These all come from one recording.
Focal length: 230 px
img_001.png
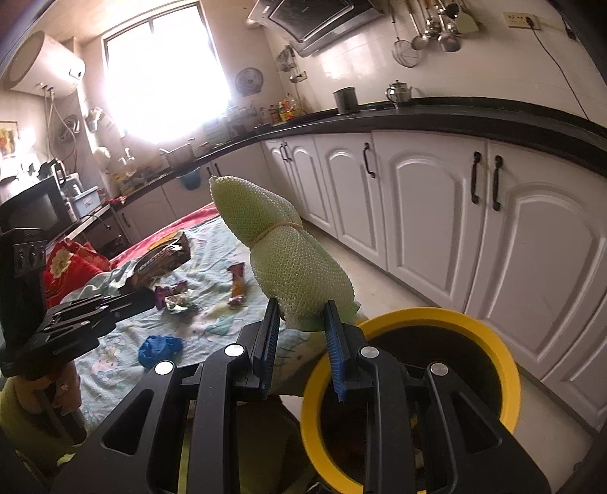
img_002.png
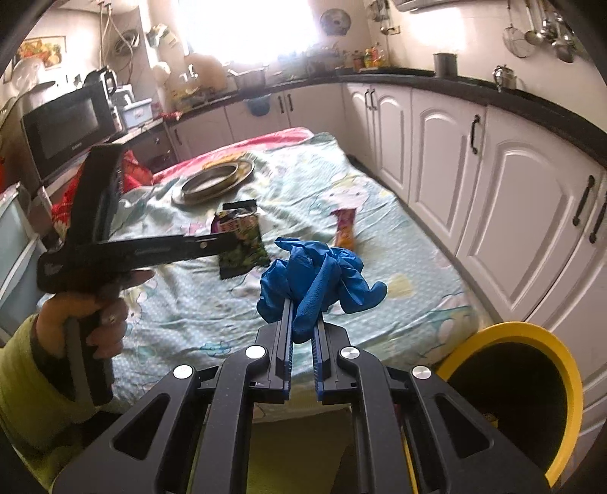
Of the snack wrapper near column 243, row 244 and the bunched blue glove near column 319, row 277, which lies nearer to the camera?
The bunched blue glove
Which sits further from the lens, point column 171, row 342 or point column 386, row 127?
Point column 386, row 127
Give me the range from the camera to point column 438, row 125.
2.2 feet
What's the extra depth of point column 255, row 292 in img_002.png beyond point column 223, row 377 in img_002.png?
0.6 feet
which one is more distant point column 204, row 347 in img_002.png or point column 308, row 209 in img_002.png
Point column 308, row 209 in img_002.png
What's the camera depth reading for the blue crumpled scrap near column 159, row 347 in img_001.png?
0.9 feet
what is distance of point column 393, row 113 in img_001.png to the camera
1.8 feet
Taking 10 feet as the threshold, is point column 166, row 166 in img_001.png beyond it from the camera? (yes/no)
No
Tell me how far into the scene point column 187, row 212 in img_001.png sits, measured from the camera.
5.3 feet
